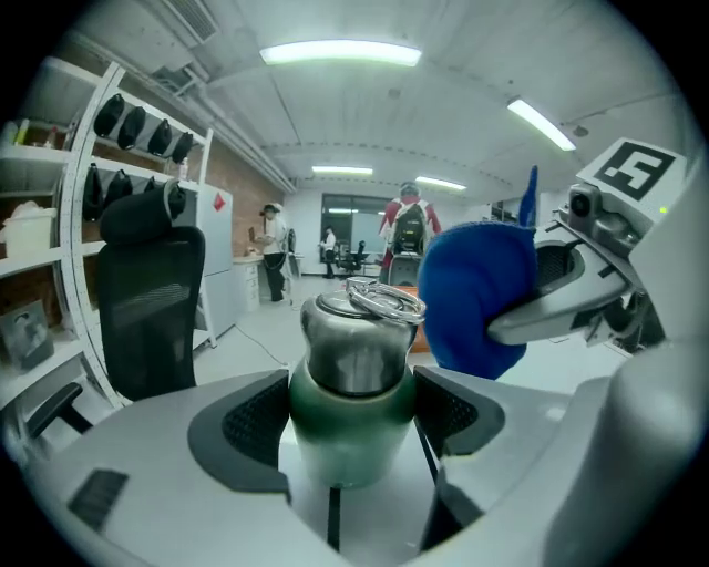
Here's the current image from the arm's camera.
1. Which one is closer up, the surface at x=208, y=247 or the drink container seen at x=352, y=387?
drink container seen at x=352, y=387
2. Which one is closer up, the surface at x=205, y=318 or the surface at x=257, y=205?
surface at x=205, y=318
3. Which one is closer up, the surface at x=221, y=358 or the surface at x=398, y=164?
surface at x=221, y=358
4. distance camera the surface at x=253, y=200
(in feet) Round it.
9
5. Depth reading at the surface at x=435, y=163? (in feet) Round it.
9
